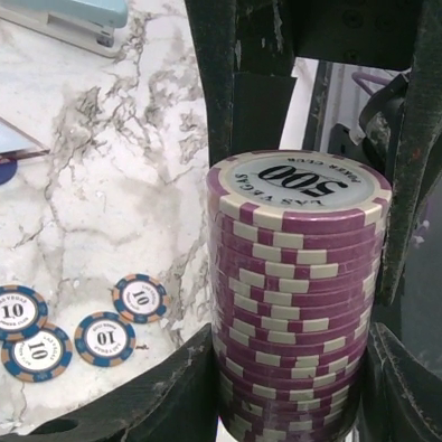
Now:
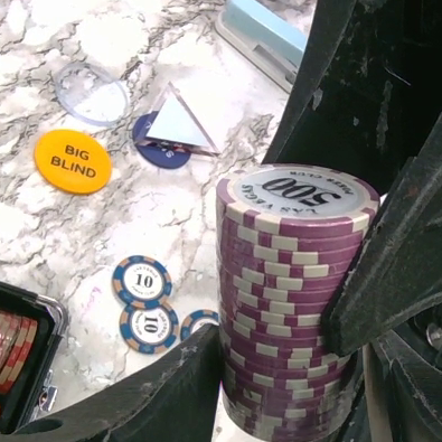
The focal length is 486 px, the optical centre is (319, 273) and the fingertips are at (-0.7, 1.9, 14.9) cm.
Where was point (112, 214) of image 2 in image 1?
out of view
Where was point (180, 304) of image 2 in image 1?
[65, 319]
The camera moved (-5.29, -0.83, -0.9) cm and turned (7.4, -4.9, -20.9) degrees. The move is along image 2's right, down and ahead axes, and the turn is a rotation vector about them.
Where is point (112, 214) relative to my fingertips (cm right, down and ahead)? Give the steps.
Match in image 1: out of view, so can't triangulate
Depth by eye ≈ 33.8 cm
Right of the camera = (x - centre x) × depth / focal length = (112 - 319) × 33.8 / 486 = -14.4 cm
Down from the camera = (y - centre y) × depth / focal length = (214 - 273) × 33.8 / 486 = -4.1 cm
Offset = (right, down, depth) - fingertips = (-14.4, -4.1, 33.8) - (-0.7, 1.9, 14.9) = (-13.7, -6.0, 18.9) cm
Between the fingers? no
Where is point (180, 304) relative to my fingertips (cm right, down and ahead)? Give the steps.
Match in image 1: (65, 319)
Lens distortion: small
With the camera's turn undone = (65, 319) rotated by (-7.4, 4.9, 20.9) degrees = (102, 295)
Parallax in x = 102 - 180 = -78 px
Pixels from centre = 102 - 319 = -217 px
Depth = (focal length × move right - pixels from centre × move ahead) / parallax = (486 × (-5.29) - (-217) × (-0.9)) / (-78) = (-2570.94 - 195.3) / (-78) = -2766.24 / (-78) = 35.5 cm
Right of the camera = (x - centre x) × depth / focal length = (180 - 319) × 35.5 / 486 = -10.2 cm
Down from the camera = (y - centre y) × depth / focal length = (304 - 273) × 35.5 / 486 = 2.3 cm
Offset = (right, down, depth) - fingertips = (-10.2, 2.3, 35.5) - (-0.7, 1.9, 14.9) = (-9.5, 0.4, 20.6) cm
Between the fingers? no
